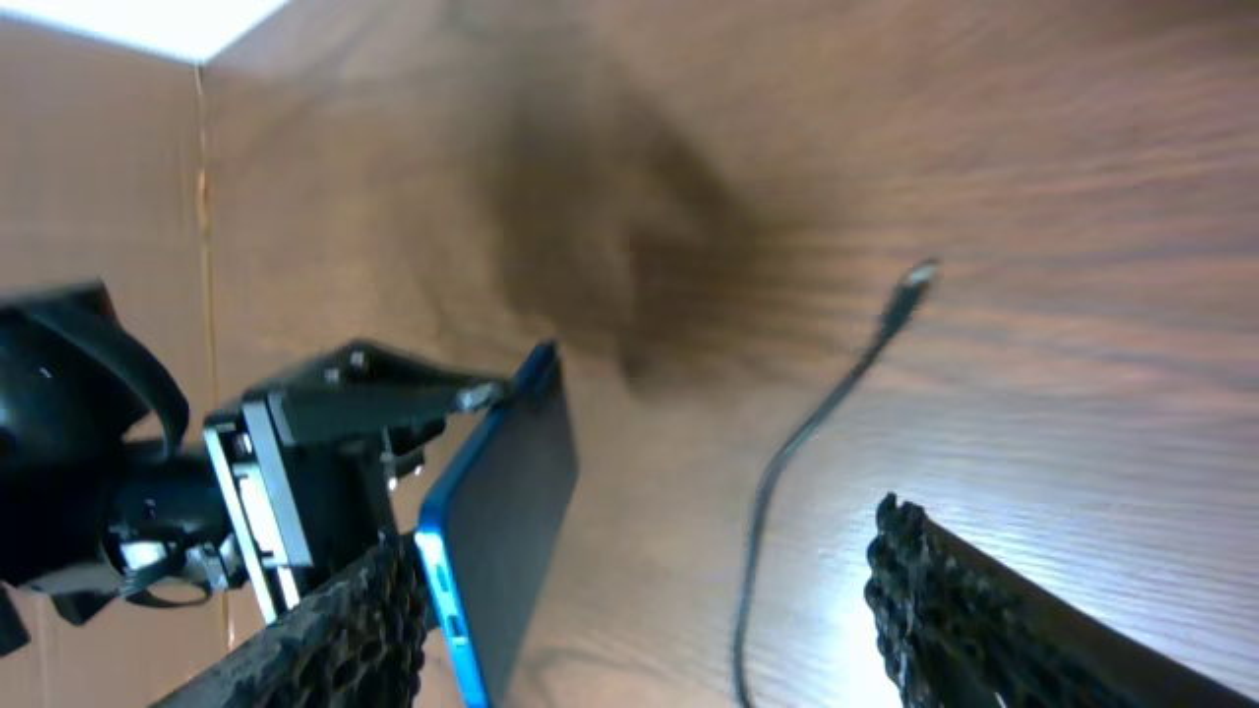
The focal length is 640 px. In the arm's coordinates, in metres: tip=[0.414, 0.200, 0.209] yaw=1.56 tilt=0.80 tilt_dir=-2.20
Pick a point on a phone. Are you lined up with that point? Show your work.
Phone: at (496, 502)
Where the gripper would land, going straight down: (962, 438)
Gap right in the image ≈ -0.110 m
Gap up in the image ≈ -0.016 m
Image right, in the arm's axes = (cos(yaw), sin(yaw)) = (cos(1.56), sin(1.56)) = (0.011, 1.000)
Image up, in the arm's axes = (-sin(yaw), cos(yaw)) = (-1.000, 0.011)
Move = gap right * image right + gap up * image up = -0.110 * (0.011, 1.000) + (-0.016) * (-1.000, 0.011) = (0.015, -0.110) m
Goal = tip + move = (0.414, 0.200) + (0.015, -0.110) = (0.429, 0.090) m
Length of the move = sqrt(0.015^2 + (-0.110)^2) = 0.111 m
Lined up (within 0.02 m)? 0.111 >= 0.02, so no
